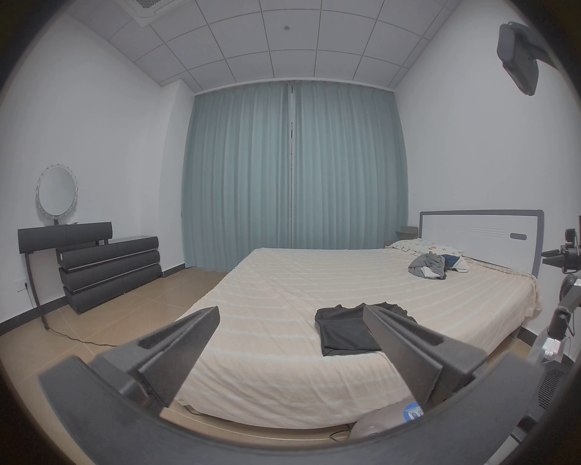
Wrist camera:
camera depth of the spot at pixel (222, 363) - 1 ft
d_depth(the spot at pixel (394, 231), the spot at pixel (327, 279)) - 4 ft
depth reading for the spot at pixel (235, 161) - 7 ft
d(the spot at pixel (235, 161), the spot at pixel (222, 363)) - 7 ft
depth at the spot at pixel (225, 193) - 7 ft
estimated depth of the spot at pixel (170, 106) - 5 ft
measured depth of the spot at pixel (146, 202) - 5 ft
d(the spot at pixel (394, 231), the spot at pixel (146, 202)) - 11 ft
